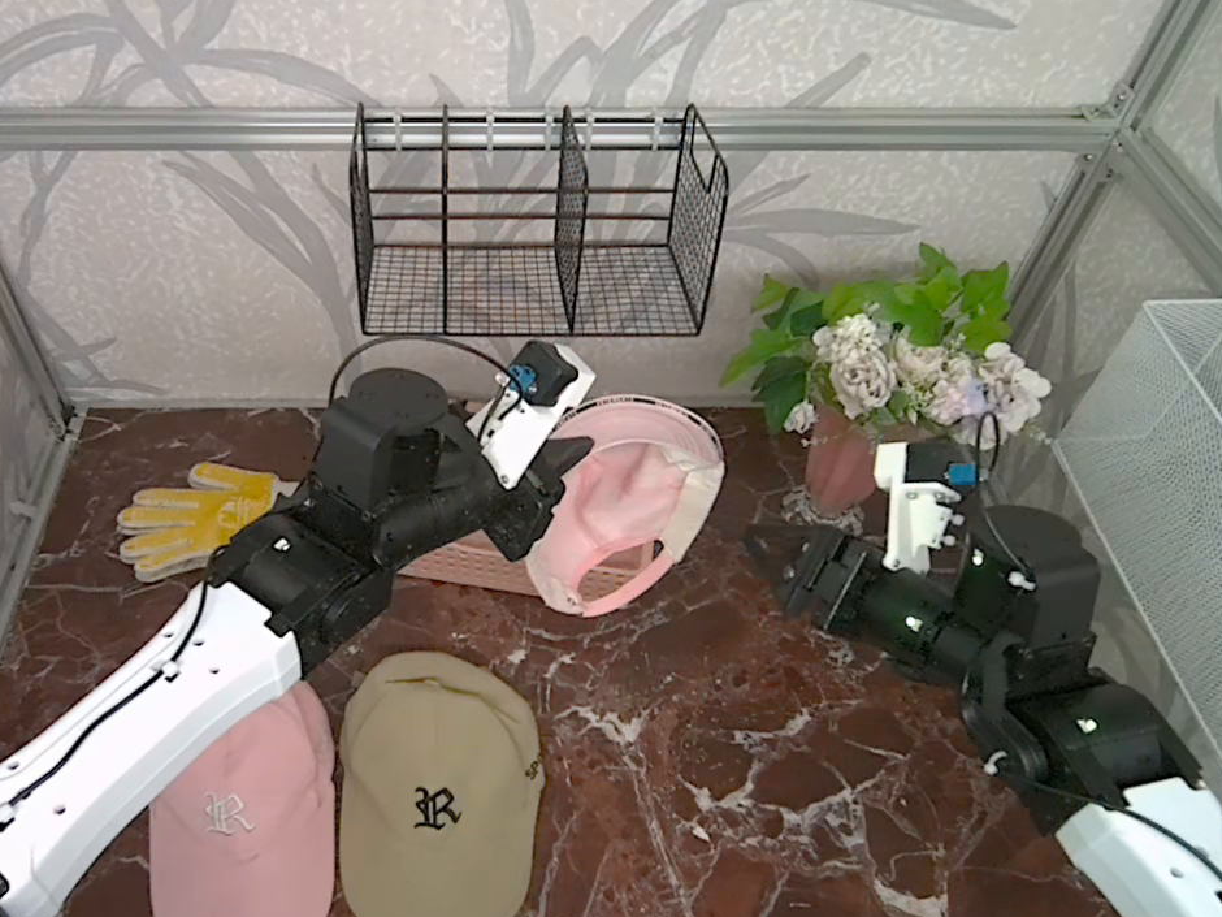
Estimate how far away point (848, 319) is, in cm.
86.2
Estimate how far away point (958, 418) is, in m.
0.872
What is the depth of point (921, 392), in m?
0.856
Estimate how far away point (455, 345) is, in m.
0.514
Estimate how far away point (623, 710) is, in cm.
96.7
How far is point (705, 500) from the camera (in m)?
0.810
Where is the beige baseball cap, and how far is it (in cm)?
(440, 762), 83.0 cm
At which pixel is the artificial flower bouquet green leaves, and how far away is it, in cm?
(931, 345), 87.0 cm
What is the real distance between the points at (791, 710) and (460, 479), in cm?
54.2
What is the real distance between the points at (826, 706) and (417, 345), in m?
0.670
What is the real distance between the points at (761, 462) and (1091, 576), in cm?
66.0
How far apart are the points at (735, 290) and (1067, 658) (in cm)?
68.6
